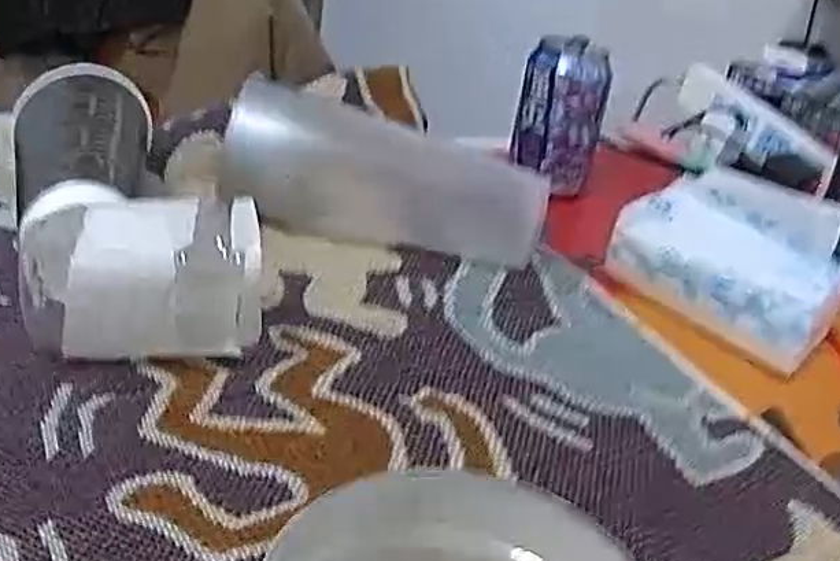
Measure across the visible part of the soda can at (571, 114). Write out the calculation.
Physical size ≈ 6.3 cm
Edge pixels: (519, 104), (601, 121)
Apparent size = sqrt((601 - 519)^2 + (121 - 104)^2) = 84 px
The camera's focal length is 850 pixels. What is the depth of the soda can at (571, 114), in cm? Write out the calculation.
Depth = focal length * physical size / apparent size = 850 * 6.3 / 84 = 63.8 cm
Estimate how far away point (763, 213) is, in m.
0.46
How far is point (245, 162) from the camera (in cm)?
47.0
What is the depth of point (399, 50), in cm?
167.4
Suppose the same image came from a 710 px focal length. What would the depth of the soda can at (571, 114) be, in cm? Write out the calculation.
Depth = focal length * physical size / apparent size = 710 * 6.3 / 84 = 53.2 cm
